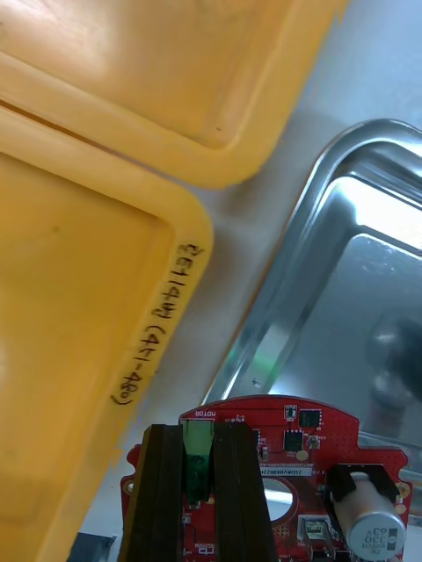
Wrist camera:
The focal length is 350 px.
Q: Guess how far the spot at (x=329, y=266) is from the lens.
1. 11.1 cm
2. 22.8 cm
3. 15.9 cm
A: 2
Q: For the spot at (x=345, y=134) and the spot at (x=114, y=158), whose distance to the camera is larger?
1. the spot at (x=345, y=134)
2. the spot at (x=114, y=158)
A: 1
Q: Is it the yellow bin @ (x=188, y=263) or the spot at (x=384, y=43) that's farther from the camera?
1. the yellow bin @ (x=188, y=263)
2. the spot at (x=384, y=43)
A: 2
